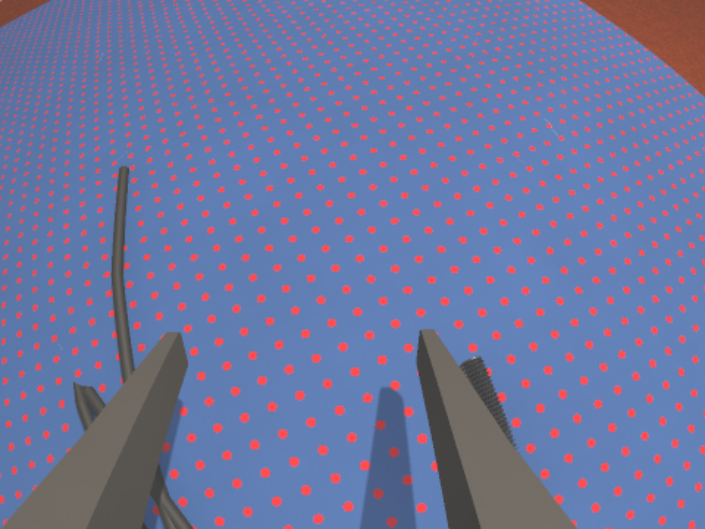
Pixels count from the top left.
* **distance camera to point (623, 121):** 20 centimetres
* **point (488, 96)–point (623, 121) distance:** 8 centimetres
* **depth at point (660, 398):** 13 centimetres
